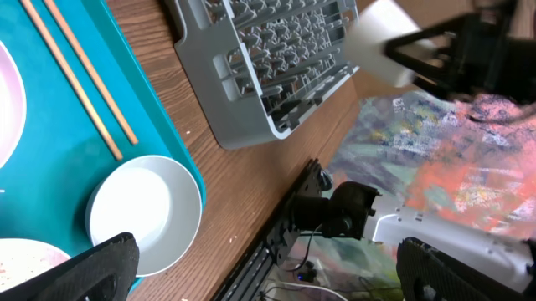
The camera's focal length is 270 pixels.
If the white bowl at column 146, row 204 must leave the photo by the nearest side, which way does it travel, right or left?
left
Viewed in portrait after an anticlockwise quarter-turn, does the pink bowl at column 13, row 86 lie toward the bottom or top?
bottom
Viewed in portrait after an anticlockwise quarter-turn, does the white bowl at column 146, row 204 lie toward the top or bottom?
bottom
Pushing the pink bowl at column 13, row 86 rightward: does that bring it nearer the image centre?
yes
